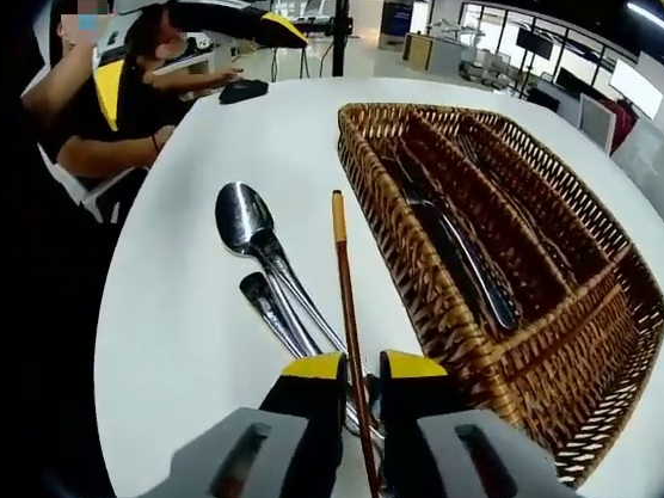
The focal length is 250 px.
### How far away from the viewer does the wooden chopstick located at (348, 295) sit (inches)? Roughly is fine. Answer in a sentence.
From the viewpoint of this photo, the wooden chopstick located at (348, 295) is 6 in away.

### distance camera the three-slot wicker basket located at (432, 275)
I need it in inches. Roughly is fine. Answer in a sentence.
In camera coordinates, the three-slot wicker basket located at (432, 275) has a depth of 5 in.

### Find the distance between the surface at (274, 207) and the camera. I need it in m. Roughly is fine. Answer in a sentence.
The camera sees the surface at (274, 207) at a depth of 0.21 m.

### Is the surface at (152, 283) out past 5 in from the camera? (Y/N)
Y

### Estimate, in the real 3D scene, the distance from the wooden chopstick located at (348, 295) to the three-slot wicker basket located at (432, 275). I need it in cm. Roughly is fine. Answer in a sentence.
The vector from the wooden chopstick located at (348, 295) to the three-slot wicker basket located at (432, 275) has a length of 6 cm.

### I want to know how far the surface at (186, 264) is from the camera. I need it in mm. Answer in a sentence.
The surface at (186, 264) sits 173 mm from the camera.

